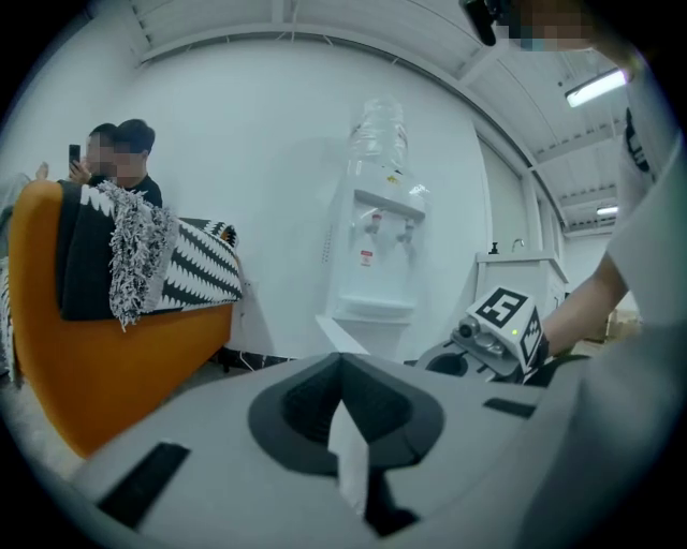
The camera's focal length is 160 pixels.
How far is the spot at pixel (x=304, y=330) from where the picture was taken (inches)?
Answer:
Estimated at 27.3 in.
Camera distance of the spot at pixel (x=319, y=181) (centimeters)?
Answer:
Around 69.8 cm.
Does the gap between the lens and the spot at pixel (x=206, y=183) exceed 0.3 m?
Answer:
yes
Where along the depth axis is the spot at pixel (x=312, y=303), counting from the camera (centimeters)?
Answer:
Maybe 69.9 cm.
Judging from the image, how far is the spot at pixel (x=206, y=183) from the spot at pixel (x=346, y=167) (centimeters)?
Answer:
Looks like 69.0 cm.
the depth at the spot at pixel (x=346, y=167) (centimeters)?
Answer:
It's roughly 40.9 cm from the lens.
